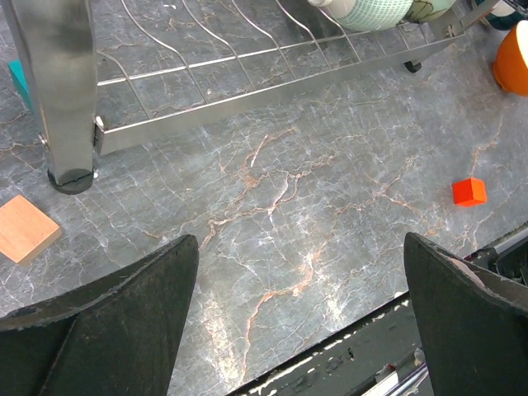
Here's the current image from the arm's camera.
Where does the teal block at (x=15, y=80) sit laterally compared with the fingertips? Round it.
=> Left 16 centimeters.
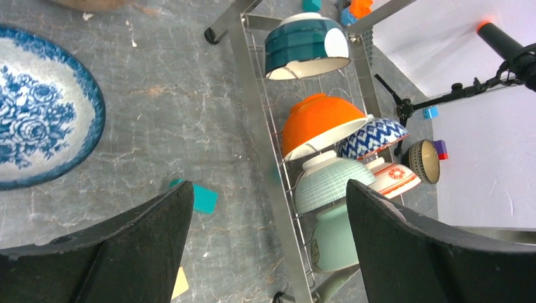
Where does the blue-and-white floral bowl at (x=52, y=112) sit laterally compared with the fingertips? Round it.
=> Left 19 centimeters.
